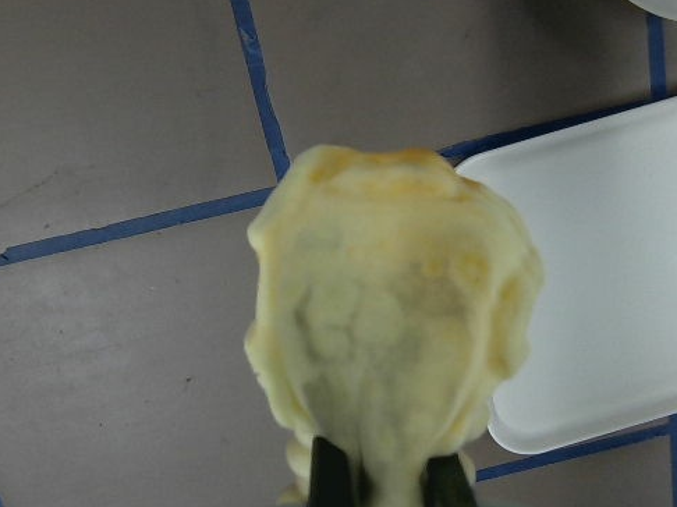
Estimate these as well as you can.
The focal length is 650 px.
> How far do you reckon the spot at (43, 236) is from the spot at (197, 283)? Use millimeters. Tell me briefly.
Close to 95mm.
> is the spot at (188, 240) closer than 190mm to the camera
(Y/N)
N
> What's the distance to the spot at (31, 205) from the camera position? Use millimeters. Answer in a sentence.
It's about 381mm away.
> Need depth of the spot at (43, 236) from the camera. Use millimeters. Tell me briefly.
About 387mm from the camera.
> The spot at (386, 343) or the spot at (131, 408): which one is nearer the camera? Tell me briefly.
The spot at (386, 343), by the look of it.
